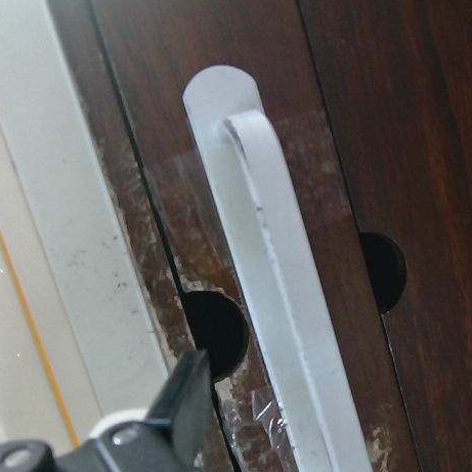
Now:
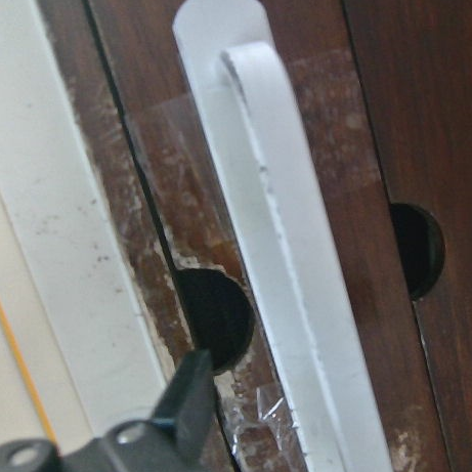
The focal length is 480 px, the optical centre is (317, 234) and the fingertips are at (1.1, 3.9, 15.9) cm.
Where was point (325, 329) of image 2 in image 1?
[310, 335]
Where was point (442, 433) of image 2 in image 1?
[410, 428]
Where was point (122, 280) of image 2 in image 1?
[137, 302]
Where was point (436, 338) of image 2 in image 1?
[402, 345]
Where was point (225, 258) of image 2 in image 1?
[225, 281]
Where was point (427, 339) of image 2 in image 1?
[394, 346]
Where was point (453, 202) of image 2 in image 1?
[411, 230]
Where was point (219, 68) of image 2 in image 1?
[222, 130]
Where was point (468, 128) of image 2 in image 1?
[421, 170]
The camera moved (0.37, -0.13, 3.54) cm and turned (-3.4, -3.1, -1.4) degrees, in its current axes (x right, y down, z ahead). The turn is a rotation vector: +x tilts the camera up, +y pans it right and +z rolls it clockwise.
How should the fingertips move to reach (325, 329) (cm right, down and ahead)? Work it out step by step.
Same point in image 1: (310, 335)
Lens distortion: small
With the camera's turn undone = (310, 335) rotated by (3.4, 3.1, 1.4) degrees = (334, 306)
Parallax in y = 306 - 329 = -23 px
Pixels from centre = 306 - 234 = 72 px
Depth = (focal length · move down - pixels from centre · move ahead) / parallax = (480 · (-0.13) - 72 · 3.54) / (-23) = (-62.4 - 254.88) / (-23) = -317.28 / (-23) = 13.8 cm
Right of the camera = (x - centre x) · depth / focal length = (325 - 317) · 13.8 / 480 = 0.2 cm
Down from the camera = (y - centre y) · depth / focal length = (329 - 234) · 13.8 / 480 = 2.7 cm
From the fingertips = (right, down, depth) - fingertips = (0.2, 2.7, 13.8) - (1.1, 3.9, 15.9) = (-0.9, -1.2, -2.1) cm
Between the fingers? maybe
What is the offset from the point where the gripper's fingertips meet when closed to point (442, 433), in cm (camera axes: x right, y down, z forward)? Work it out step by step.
Same point in image 1: (410, 428)
Lens distortion: small
With the camera's turn undone = (410, 428) rotated by (3.4, 3.1, 1.4) degrees = (430, 400)
Parallax in y = 400 - 433 = -33 px
Pixels from centre = 400 - 234 = 166 px
Depth = (focal length · move down - pixels from centre · move ahead) / parallax = (480 · (-0.13) - 166 · 3.54) / (-33) = (-62.4 - 587.64) / (-33) = -650.04 / (-33) = 19.7 cm
Right of the camera = (x - centre x) · depth / focal length = (442 - 317) · 19.7 / 480 = 5.1 cm
Down from the camera = (y - centre y) · depth / focal length = (433 - 234) · 19.7 / 480 = 8.2 cm
From the fingertips = (right, down, depth) - fingertips = (5.1, 8.2, 19.7) - (1.1, 3.9, 15.9) = (4.0, 4.3, 3.8) cm
Between the fingers? no
